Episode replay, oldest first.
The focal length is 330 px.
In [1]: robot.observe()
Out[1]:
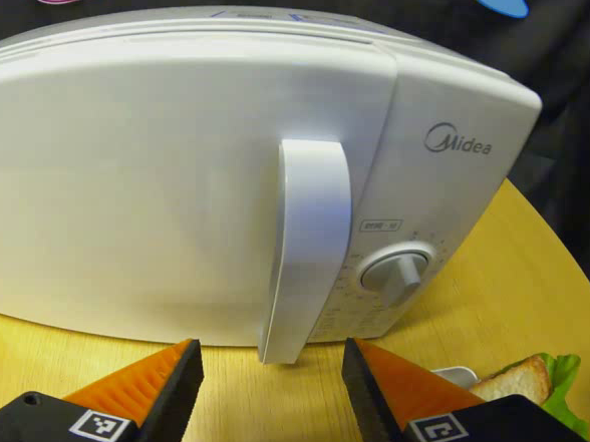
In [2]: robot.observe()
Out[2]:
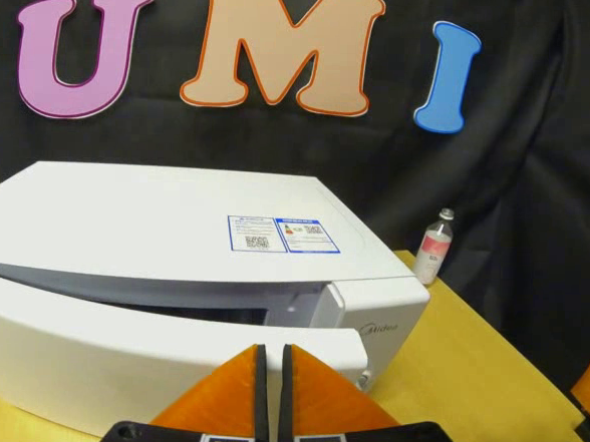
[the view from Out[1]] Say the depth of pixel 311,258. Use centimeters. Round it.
10
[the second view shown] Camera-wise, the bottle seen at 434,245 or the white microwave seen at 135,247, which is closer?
white microwave
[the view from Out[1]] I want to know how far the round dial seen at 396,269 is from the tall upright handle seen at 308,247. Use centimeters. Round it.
7
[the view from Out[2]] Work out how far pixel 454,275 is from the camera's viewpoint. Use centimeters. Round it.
82
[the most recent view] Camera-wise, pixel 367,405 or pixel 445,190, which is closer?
pixel 367,405
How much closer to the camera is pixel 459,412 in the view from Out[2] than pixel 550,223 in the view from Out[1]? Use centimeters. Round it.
37
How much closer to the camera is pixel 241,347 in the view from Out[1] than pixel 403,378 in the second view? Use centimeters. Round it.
14
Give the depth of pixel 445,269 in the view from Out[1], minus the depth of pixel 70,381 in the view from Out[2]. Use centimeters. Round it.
20
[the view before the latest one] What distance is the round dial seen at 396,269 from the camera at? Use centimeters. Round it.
15
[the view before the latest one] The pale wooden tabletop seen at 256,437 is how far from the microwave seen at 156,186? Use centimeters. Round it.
21
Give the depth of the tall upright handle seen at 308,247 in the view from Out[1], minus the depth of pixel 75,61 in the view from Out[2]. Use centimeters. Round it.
-32
